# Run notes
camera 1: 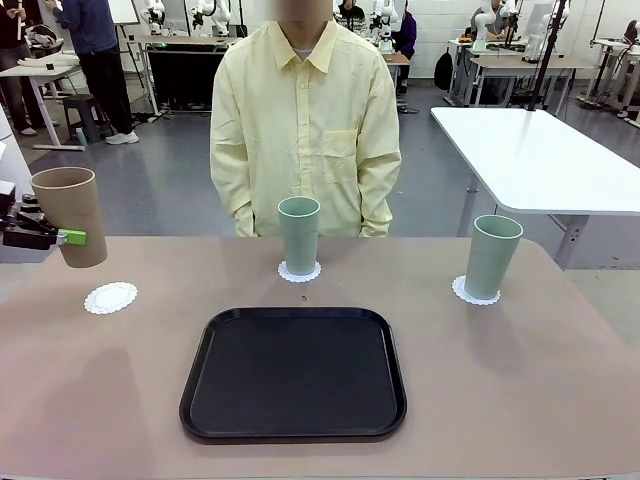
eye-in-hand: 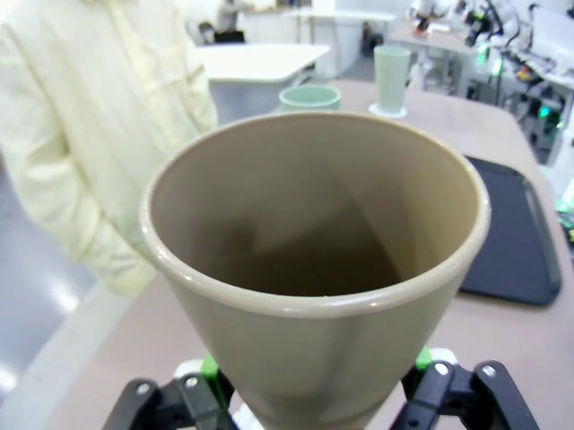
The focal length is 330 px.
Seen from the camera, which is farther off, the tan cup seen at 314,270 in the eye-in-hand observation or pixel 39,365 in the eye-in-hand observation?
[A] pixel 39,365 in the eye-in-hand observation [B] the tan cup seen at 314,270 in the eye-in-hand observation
A
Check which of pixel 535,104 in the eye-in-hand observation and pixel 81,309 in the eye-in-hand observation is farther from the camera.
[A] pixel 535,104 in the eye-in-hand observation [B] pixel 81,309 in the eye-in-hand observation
A
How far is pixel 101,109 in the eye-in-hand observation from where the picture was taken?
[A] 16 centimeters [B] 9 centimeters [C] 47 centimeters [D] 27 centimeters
C
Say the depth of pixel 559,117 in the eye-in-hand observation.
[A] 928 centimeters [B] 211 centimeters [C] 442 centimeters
B
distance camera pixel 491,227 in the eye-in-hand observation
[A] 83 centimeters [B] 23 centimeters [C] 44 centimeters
C
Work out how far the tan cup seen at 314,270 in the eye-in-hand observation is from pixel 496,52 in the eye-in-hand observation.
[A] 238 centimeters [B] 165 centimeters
A
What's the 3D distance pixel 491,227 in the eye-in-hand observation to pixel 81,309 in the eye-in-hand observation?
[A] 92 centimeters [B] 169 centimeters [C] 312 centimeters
B
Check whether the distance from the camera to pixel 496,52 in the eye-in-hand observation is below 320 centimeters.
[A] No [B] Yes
B
